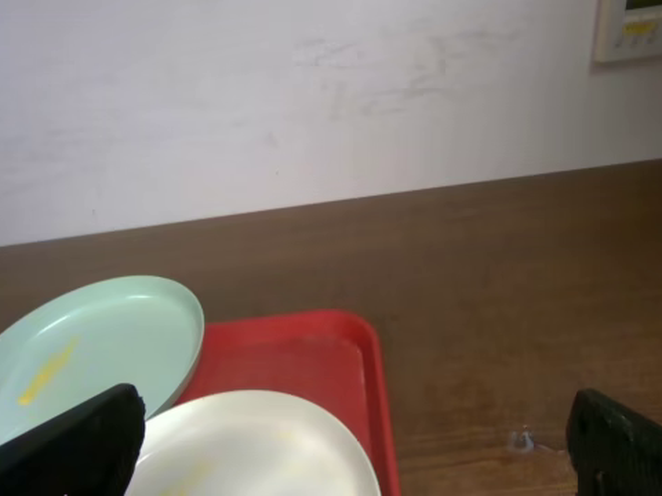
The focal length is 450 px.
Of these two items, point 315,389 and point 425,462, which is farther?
point 315,389

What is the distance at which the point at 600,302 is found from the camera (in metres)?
0.36

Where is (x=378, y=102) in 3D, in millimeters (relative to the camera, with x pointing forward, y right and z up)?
(562, 61, 184)

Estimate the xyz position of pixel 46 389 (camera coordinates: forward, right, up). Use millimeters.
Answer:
(359, -222, -111)

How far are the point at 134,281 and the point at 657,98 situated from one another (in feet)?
2.18

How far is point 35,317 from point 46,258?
9.25 inches

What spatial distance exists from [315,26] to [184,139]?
218 millimetres

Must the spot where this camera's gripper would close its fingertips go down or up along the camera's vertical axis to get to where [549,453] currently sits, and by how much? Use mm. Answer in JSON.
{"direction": "down", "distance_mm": 88}

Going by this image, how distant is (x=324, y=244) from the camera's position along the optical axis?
525 millimetres

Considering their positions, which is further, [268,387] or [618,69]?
[618,69]

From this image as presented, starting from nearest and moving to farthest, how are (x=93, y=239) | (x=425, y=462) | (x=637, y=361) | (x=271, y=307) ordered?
(x=425, y=462), (x=637, y=361), (x=271, y=307), (x=93, y=239)

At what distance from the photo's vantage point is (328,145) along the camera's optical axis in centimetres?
58.9

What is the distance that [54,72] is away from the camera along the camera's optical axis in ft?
1.79

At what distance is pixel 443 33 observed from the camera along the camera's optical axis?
0.52m

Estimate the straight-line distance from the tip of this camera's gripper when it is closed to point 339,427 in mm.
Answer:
192

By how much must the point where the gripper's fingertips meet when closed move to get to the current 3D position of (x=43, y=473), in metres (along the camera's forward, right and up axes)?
(-0.026, -0.048, 0.001)

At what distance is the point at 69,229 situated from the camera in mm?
647

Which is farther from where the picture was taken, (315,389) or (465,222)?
(465,222)

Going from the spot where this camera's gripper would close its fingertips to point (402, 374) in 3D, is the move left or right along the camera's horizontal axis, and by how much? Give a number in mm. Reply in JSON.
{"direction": "right", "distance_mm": 49}

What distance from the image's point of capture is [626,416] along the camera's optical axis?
0.07 m

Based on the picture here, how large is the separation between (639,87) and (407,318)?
457mm

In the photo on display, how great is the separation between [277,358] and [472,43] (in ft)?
1.41

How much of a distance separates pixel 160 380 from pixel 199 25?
0.40 meters

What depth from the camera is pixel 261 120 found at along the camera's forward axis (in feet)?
1.88

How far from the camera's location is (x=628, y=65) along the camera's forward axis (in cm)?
53.7

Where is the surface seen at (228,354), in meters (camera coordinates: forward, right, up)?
(0.377, -0.085, -0.089)

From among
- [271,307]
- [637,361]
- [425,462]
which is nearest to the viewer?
[425,462]
